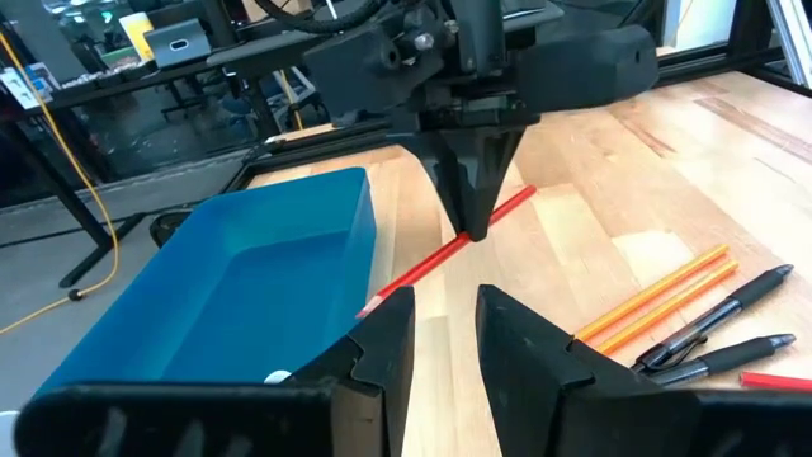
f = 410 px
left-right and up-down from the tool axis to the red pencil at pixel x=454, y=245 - 1.6 centimeters right, then 3.6 centimeters down
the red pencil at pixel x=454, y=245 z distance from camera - 24.7 centimeters
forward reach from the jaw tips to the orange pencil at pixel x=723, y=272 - 15.6 centimeters
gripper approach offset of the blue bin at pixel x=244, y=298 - 24.5 centimeters
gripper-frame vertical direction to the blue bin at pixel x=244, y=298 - down
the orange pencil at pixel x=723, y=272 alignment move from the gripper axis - 20.4 centimeters right, then 6.5 centimeters down
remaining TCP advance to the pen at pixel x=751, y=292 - 13.1 centimeters
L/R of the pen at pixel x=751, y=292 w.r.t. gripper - right
